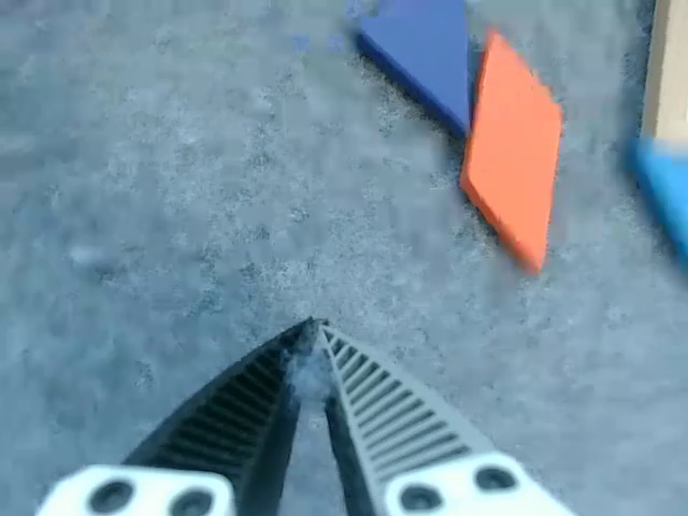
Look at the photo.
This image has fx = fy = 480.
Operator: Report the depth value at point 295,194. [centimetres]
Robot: 14.8
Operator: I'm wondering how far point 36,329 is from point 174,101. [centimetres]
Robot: 9.2
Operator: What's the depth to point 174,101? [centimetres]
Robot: 16.2
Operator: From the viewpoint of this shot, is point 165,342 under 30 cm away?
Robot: Yep
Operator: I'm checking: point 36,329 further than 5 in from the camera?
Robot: Yep
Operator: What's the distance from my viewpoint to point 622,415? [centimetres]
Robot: 11.9
